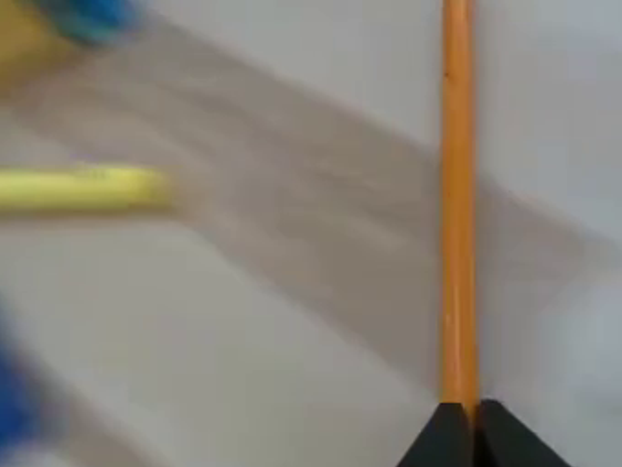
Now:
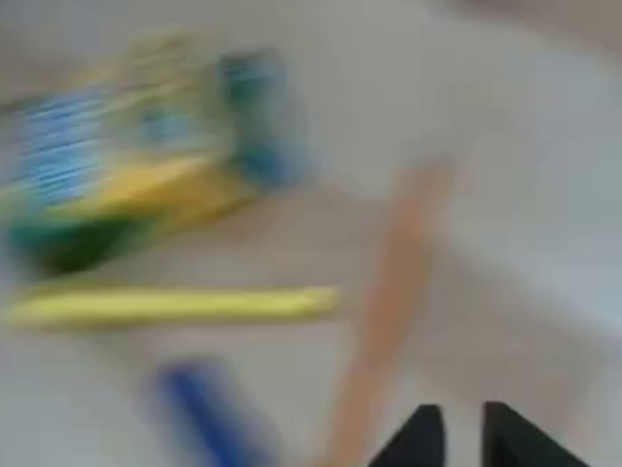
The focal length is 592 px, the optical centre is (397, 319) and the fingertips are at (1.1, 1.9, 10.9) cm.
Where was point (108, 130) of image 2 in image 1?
out of view
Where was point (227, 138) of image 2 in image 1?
out of view
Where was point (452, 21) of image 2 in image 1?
out of view
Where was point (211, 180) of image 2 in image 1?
out of view
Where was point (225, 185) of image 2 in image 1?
[15, 16]
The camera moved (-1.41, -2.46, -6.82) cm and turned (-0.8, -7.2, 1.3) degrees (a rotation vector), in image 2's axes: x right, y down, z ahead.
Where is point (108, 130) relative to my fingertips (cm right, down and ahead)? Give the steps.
Match in image 1: out of view, so can't triangulate
Depth ≈ 21.7 cm
Right of the camera = (x − centre x) × depth ÷ focal length = (108 − 397) × 21.7 ÷ 592 = -10.6 cm
Down from the camera = (y − centre y) × depth ÷ focal length = (130 − 319) × 21.7 ÷ 592 = -6.9 cm
From the fingertips = (right, down, depth) − fingertips = (-10.6, -6.9, 21.7) − (1.1, 1.9, 10.9) = (-11.7, -8.8, 10.8) cm
Would the fingertips close on that exact spot? no
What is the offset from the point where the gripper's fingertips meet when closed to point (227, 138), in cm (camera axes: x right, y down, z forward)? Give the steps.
Match in image 1: out of view, so can't triangulate
Depth ≈ 22.9 cm
Right of the camera = (x − centre x) × depth ÷ focal length = (227 − 397) × 22.9 ÷ 592 = -6.6 cm
Down from the camera = (y − centre y) × depth ÷ focal length = (138 − 319) × 22.9 ÷ 592 = -7.0 cm
From the fingertips = (right, down, depth) − fingertips = (-6.6, -7.0, 22.9) − (1.1, 1.9, 10.9) = (-7.7, -8.9, 12.0) cm
Would the fingertips close on that exact spot? no
